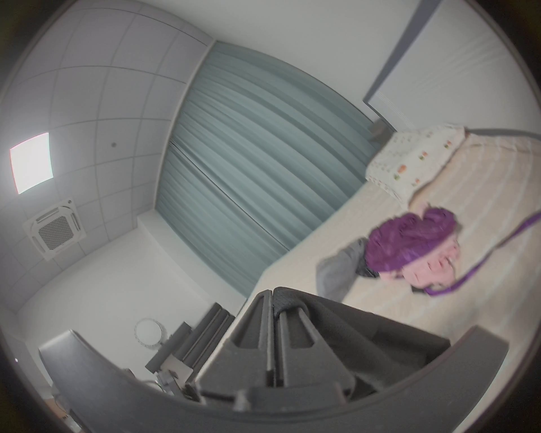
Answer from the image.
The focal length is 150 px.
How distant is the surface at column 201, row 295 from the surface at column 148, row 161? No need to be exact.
260 cm
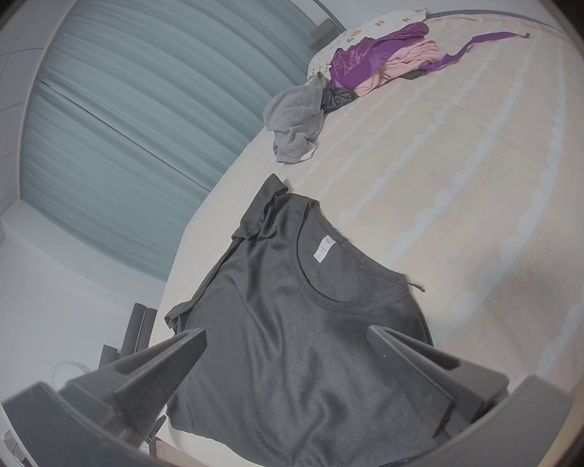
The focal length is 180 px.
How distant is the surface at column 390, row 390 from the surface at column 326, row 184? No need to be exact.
27 cm
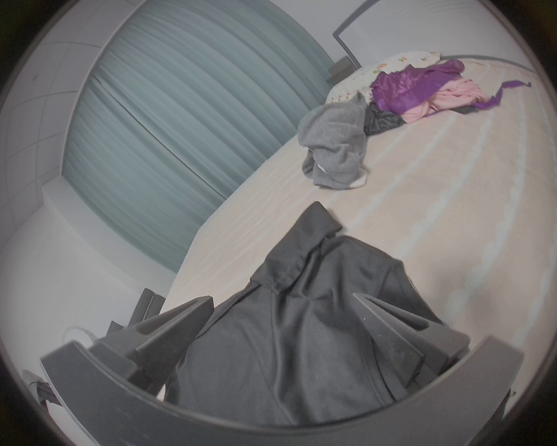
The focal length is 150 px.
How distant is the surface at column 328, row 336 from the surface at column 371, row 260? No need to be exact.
9 cm
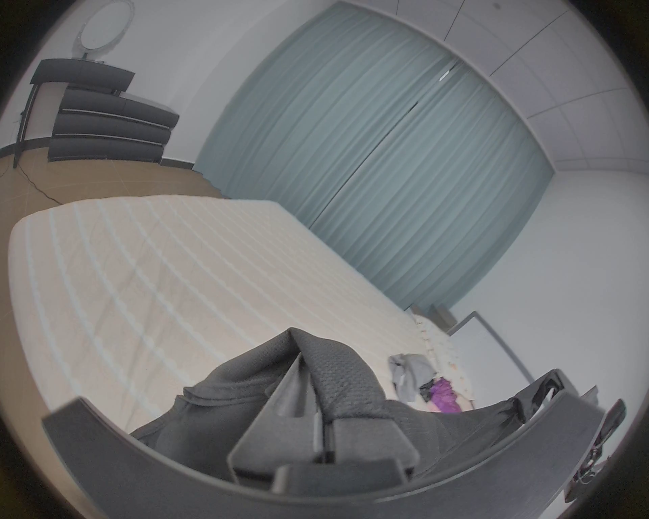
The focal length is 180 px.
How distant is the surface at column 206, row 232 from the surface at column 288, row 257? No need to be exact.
36 cm
